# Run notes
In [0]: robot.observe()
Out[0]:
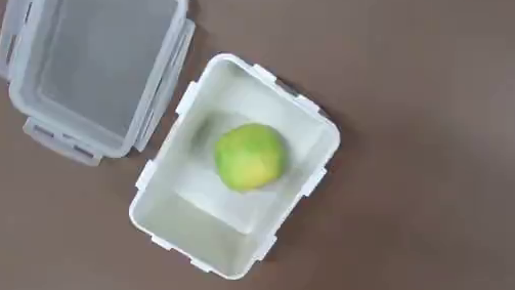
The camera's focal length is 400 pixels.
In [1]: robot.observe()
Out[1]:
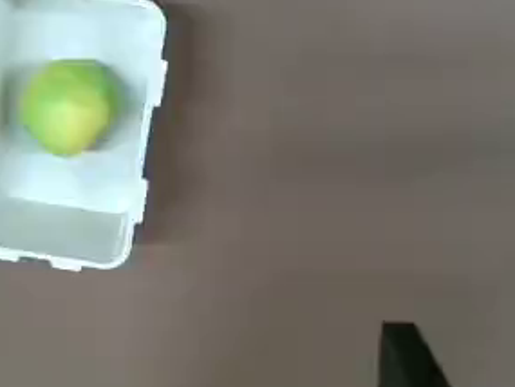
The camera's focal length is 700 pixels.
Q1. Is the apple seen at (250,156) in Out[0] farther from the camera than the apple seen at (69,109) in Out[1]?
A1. No.

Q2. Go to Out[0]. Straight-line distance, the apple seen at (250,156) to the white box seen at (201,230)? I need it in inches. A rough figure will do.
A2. 5 inches.

